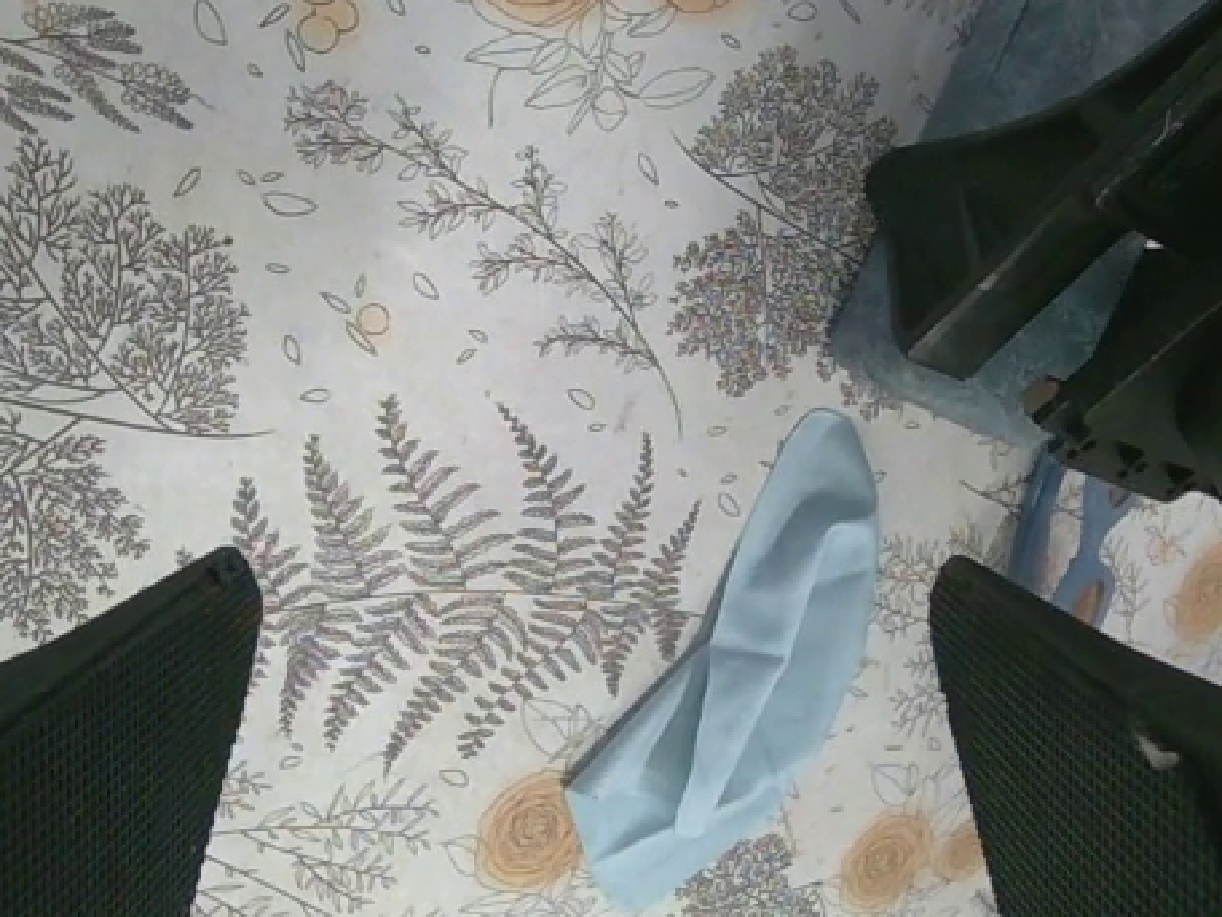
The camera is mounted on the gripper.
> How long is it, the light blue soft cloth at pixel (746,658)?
Approx. 14.9 centimetres
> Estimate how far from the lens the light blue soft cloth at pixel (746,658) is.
Approx. 33.2 centimetres
